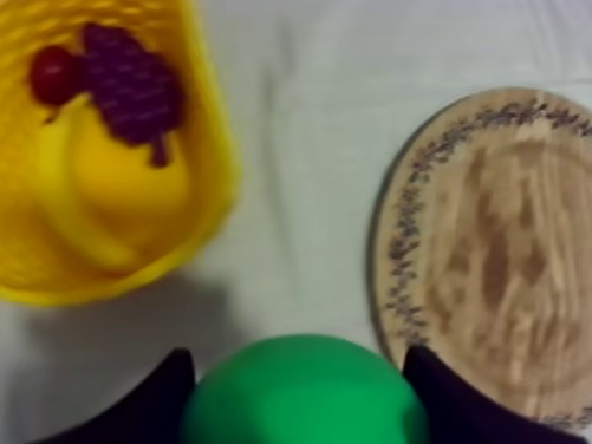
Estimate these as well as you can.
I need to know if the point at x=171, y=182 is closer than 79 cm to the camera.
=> Yes.
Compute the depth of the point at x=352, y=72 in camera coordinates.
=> 38.6 cm.
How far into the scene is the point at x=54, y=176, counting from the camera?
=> 34.0 cm.
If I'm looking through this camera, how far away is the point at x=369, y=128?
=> 38.1 cm.
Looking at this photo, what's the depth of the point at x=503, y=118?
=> 37.4 cm.
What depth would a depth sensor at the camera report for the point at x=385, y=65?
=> 38.6 cm.
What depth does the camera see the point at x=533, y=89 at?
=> 37.6 cm.
